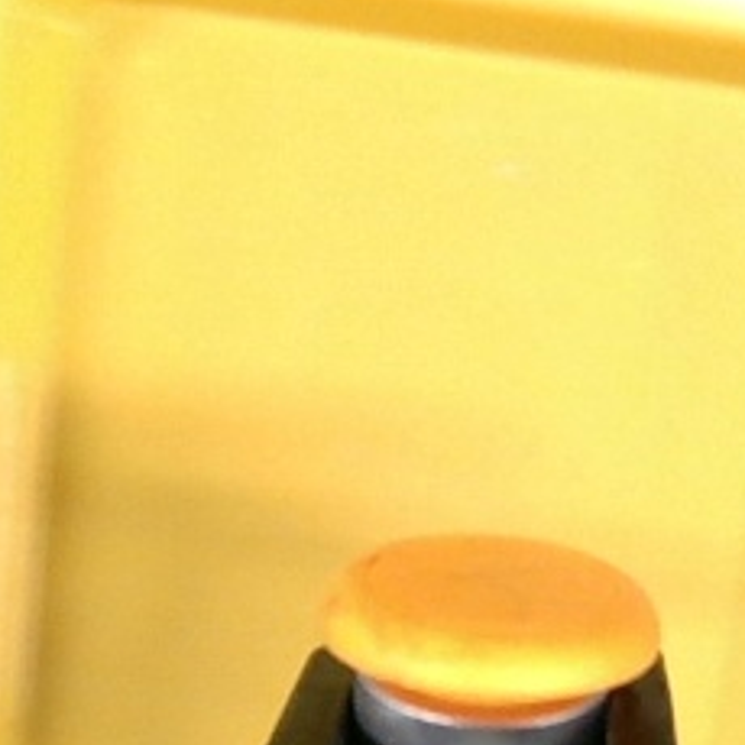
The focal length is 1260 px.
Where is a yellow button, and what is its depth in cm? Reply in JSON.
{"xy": [484, 630], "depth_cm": 13.9}
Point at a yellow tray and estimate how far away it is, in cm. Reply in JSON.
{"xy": [332, 234], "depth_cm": 32.1}
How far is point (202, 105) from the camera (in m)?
0.32
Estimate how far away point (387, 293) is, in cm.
32.3
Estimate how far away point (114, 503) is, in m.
0.33
